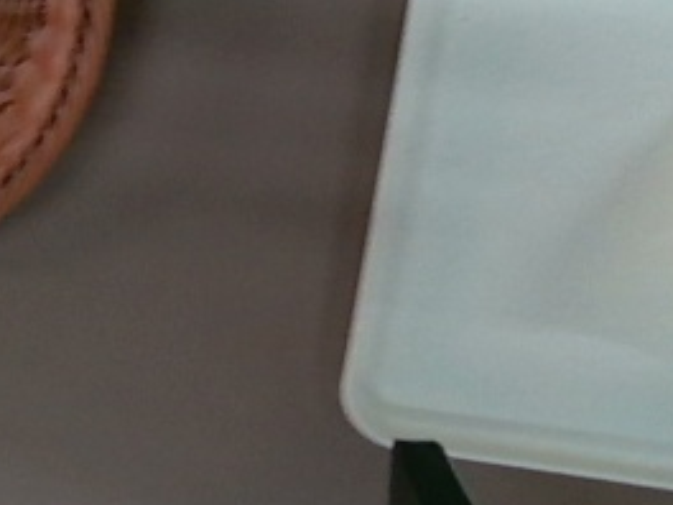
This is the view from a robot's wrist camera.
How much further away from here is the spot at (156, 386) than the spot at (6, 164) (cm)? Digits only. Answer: 11.2
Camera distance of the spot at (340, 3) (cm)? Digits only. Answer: 42.9
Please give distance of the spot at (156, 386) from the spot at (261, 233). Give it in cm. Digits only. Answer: 10.2
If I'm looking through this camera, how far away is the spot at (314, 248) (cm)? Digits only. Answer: 47.8
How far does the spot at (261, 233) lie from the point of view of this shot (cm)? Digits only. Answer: 47.4
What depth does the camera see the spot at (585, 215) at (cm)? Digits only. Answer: 47.2
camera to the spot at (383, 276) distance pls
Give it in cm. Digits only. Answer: 48.3
